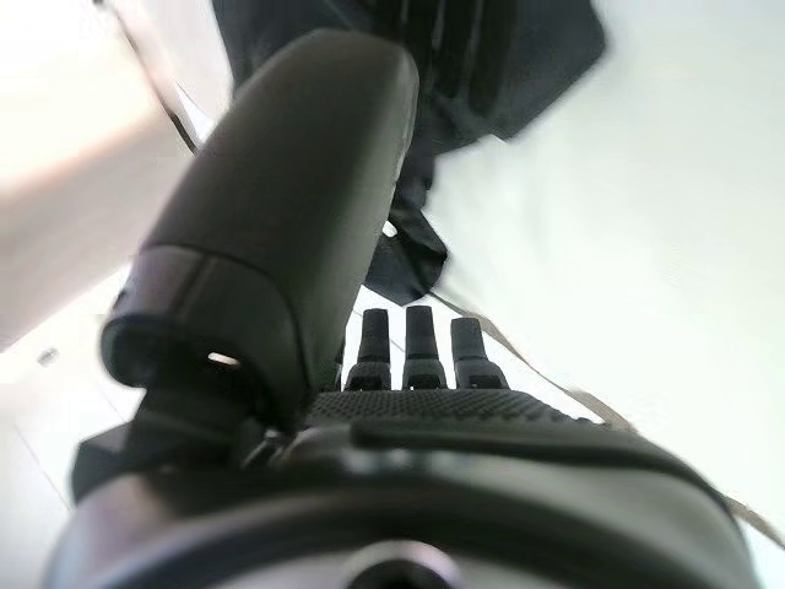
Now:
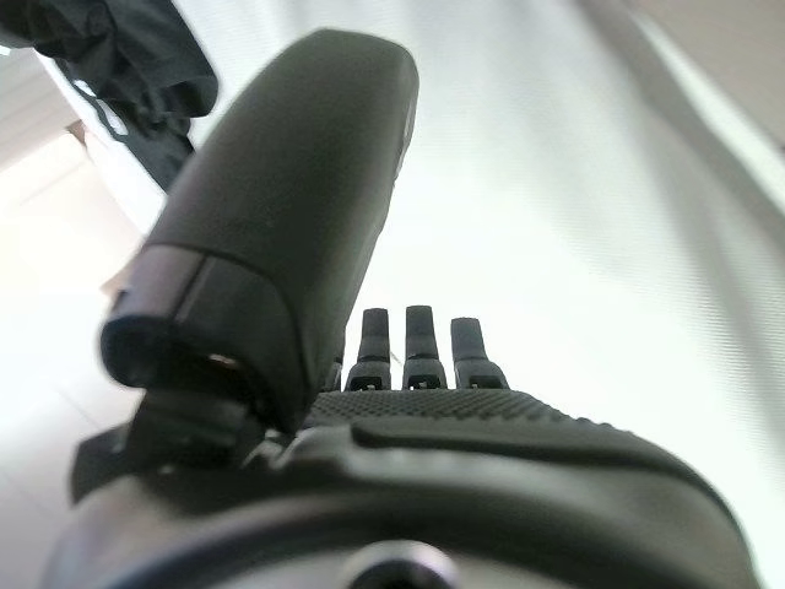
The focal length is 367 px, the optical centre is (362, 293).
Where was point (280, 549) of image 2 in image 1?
on the gripper
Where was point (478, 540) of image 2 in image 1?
on the gripper
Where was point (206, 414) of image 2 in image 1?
on the gripper
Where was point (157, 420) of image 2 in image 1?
on the gripper
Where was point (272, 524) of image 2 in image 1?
on the gripper
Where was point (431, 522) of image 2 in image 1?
on the gripper
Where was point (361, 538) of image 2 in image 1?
on the gripper
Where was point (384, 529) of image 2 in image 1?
on the gripper
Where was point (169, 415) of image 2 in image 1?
on the gripper
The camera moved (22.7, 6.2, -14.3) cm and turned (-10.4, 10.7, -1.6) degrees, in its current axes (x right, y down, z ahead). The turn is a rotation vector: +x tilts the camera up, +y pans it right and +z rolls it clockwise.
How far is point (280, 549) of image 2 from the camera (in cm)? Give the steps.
In image 1: it moves with the camera, so can't triangulate
Depth ≈ 4.6 cm
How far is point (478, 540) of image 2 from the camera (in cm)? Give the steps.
In image 1: it moves with the camera, so can't triangulate
Depth ≈ 4.7 cm
